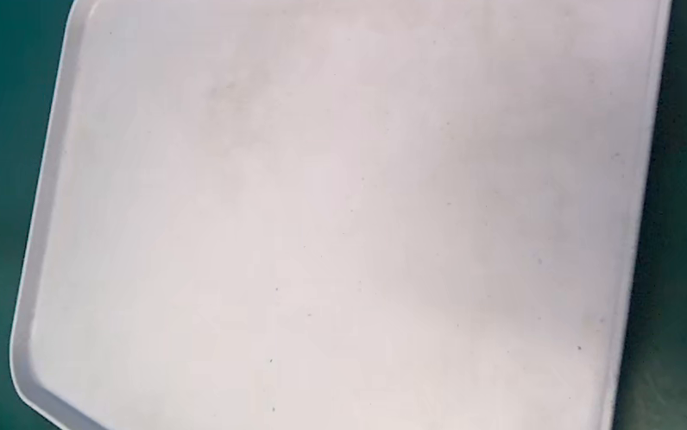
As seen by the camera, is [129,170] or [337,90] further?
[129,170]

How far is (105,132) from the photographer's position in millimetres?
383

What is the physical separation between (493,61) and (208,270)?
0.18m

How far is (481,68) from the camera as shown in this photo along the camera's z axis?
22.5 cm

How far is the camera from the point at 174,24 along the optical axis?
351 mm

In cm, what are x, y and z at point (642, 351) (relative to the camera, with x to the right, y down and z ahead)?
(9.6, 4.1, 18.4)

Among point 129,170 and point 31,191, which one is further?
point 31,191

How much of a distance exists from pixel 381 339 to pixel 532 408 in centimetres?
6.5

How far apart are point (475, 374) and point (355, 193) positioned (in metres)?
0.09

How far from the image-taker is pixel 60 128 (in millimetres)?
413

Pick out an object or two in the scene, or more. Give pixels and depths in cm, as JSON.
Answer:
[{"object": "lilac tray", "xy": [337, 218], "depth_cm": 26.1}]

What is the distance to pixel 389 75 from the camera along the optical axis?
25.2cm

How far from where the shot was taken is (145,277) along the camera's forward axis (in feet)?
1.12

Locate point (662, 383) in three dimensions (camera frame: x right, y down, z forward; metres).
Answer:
(0.100, 0.049, 0.180)

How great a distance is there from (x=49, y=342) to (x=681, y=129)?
15.26 inches

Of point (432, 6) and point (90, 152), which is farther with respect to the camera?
point (90, 152)

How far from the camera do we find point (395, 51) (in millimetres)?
251

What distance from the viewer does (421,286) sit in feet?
0.76
